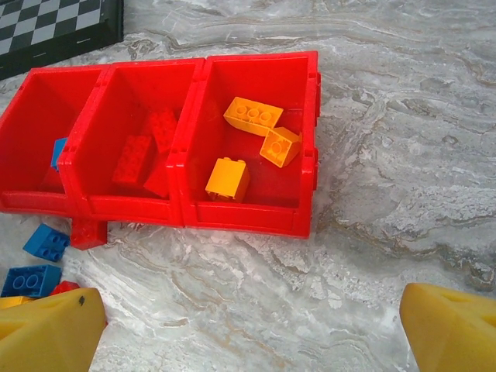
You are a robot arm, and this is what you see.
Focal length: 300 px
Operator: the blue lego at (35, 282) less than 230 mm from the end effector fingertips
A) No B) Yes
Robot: A
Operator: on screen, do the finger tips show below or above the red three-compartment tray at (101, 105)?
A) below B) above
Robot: A
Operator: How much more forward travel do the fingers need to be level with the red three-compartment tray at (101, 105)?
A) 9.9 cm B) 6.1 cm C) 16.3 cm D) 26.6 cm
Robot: D
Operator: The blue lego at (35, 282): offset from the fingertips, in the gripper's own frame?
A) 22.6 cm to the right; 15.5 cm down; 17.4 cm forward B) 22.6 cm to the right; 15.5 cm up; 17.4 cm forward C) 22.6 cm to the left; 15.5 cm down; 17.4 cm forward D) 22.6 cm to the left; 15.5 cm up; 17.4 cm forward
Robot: C
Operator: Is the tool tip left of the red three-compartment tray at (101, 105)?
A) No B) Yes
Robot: A
